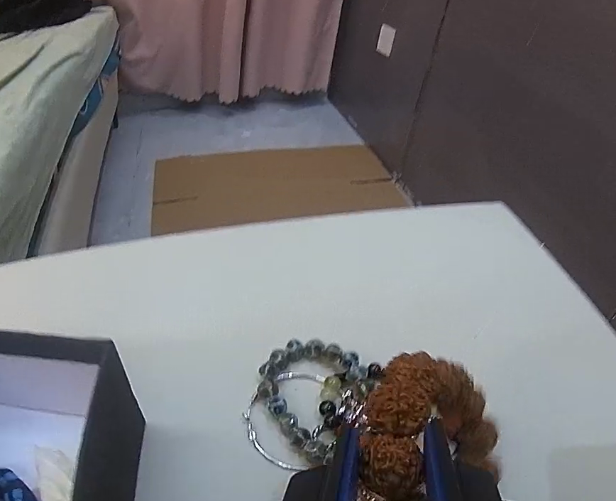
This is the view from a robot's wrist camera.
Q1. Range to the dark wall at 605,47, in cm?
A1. Close to 53.1 centimetres.

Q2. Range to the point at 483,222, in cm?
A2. Close to 32.8 centimetres.

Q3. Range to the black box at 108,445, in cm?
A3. Close to 13.5 centimetres.

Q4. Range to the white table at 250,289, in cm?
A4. Close to 25.6 centimetres.

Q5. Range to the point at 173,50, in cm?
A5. Close to 143.0 centimetres.

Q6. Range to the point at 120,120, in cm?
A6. Close to 153.9 centimetres.

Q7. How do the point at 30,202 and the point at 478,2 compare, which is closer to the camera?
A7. The point at 30,202 is nearer.

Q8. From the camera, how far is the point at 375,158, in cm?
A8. 138.9 centimetres or so.

